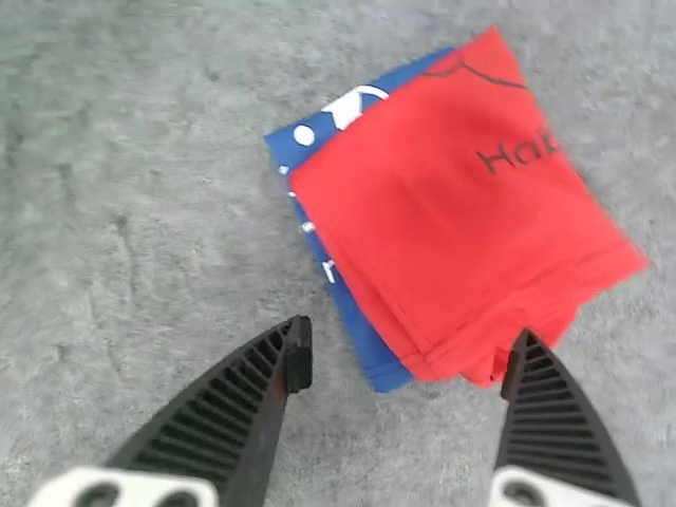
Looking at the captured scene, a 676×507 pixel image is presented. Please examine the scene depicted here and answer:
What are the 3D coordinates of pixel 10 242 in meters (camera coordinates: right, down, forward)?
(-0.187, -0.006, 0.263)

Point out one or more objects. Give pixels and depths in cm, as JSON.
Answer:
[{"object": "folded blue shirt", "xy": [387, 362], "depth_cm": 27.9}, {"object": "folded red shirt", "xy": [465, 222], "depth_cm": 25.7}]

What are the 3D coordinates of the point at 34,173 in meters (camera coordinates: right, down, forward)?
(-0.175, -0.045, 0.265)

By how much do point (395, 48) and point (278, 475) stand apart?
0.899ft

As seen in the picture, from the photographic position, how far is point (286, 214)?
0.289 m

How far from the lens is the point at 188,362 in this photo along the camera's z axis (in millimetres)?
279

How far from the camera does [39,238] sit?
10.45 inches

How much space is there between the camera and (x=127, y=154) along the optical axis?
0.273 metres

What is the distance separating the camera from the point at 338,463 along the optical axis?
0.295 metres

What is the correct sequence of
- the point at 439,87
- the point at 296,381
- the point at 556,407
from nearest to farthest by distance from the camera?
1. the point at 556,407
2. the point at 296,381
3. the point at 439,87

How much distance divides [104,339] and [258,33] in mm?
200

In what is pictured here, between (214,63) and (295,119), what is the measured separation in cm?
5.6

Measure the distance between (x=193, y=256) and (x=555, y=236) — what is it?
20.2 cm

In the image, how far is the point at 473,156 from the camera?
0.254 meters

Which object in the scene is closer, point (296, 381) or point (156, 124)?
point (296, 381)

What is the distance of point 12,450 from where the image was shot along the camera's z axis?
0.262m

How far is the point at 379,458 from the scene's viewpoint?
29.9cm

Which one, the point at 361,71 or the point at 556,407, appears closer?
the point at 556,407
